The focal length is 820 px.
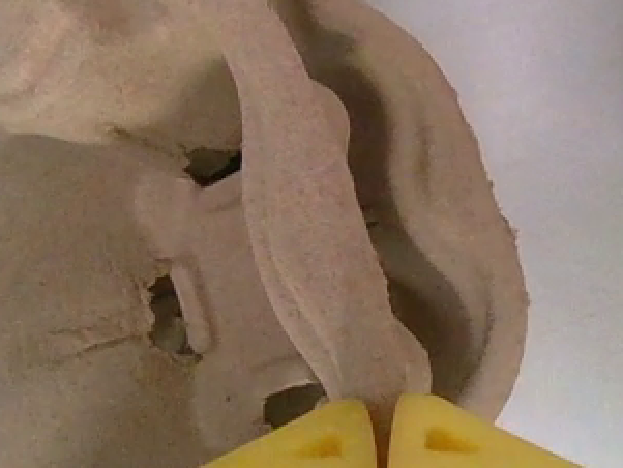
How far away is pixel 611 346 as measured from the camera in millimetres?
235

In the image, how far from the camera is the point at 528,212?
0.770 feet

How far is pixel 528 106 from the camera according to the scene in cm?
23.2

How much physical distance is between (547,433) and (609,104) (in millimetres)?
97

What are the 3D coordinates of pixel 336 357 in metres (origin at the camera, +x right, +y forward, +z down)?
(0.003, 0.096, 0.014)

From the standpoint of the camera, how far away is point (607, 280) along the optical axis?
0.766 ft

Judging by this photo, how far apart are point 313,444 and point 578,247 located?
0.170 m

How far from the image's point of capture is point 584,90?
0.756 ft

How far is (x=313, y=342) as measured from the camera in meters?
0.099

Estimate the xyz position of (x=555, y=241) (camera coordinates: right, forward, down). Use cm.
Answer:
(7.1, 23.4, 0.2)

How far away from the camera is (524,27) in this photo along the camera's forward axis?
23.1cm

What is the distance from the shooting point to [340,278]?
10.1cm

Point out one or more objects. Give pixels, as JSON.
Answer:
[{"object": "pulp carrier", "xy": [123, 125]}]
